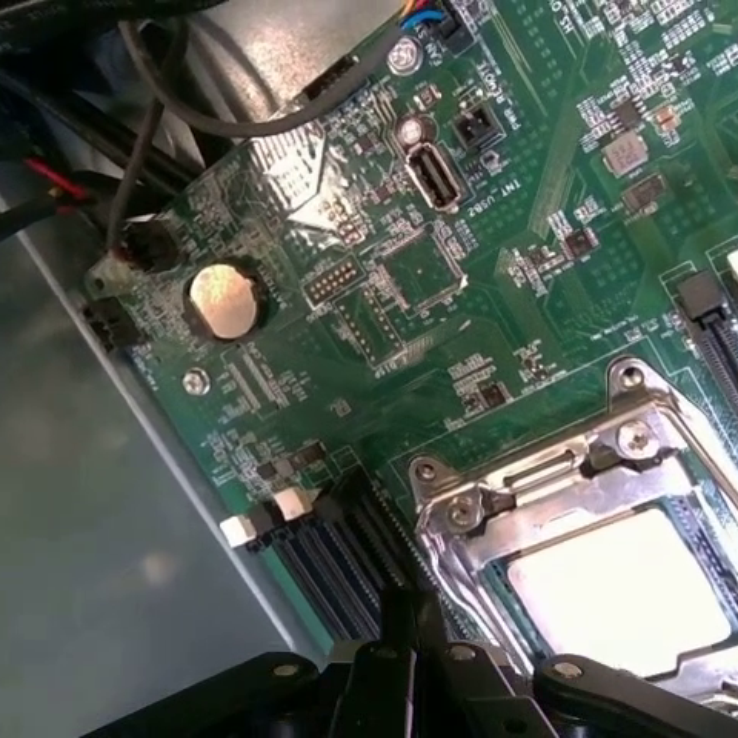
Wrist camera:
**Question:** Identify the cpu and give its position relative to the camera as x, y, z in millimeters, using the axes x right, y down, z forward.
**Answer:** (64, 52, 146)

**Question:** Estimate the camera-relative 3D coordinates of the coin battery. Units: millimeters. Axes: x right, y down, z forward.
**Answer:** (-38, -20, 160)

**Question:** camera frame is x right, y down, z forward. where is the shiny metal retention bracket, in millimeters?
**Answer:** (63, 16, 137)

